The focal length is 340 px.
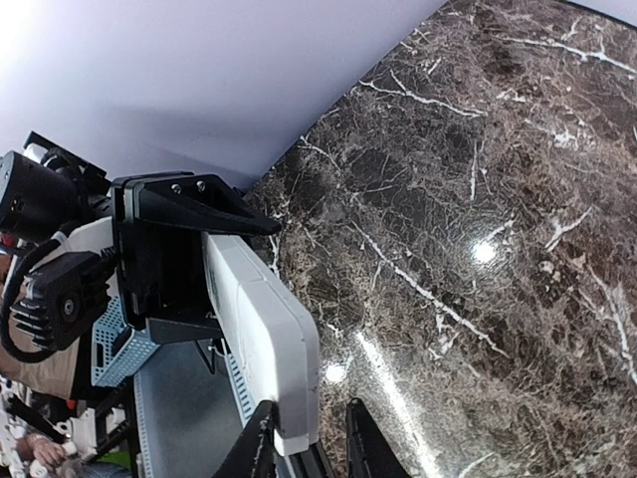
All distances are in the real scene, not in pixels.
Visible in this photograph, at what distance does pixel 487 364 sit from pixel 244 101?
585 millimetres

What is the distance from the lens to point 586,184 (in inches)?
11.08

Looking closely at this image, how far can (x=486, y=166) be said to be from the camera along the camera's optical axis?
0.375 metres

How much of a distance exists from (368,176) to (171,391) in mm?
562

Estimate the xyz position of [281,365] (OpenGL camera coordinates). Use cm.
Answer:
(-0.8, -3.4, -8.8)

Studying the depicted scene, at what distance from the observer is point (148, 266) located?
187mm

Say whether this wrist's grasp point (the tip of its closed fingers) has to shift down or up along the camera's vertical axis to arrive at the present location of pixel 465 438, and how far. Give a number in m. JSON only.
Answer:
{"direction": "down", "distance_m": 0.145}

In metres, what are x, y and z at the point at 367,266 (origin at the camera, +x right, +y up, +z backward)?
(0.076, -0.034, -0.439)

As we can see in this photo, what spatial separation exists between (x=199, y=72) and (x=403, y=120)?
36.7 cm

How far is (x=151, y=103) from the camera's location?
0.548 m

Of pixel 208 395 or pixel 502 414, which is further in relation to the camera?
pixel 208 395

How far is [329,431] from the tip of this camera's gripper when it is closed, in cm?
33.5

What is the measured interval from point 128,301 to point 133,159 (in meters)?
0.506

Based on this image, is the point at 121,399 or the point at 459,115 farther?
the point at 121,399

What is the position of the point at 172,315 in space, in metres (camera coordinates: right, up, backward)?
(-0.084, -0.046, -0.194)

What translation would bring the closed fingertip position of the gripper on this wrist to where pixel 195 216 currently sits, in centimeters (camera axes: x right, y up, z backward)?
(-5.8, 6.4, -7.4)

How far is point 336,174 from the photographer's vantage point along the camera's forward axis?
0.545 metres

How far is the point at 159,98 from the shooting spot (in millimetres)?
547

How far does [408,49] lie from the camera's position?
1.814 ft

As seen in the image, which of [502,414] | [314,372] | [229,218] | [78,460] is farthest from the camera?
[78,460]

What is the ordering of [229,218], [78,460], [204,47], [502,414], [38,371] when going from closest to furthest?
[229,218]
[502,414]
[204,47]
[78,460]
[38,371]

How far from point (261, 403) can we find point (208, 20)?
0.607m

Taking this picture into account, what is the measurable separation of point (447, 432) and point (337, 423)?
5.40 inches

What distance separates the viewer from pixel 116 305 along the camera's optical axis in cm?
84.1

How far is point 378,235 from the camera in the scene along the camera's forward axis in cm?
44.6

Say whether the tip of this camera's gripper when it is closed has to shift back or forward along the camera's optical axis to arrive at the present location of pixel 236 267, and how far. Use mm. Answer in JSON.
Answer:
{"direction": "forward", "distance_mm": 35}

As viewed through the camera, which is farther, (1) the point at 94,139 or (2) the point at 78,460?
(2) the point at 78,460
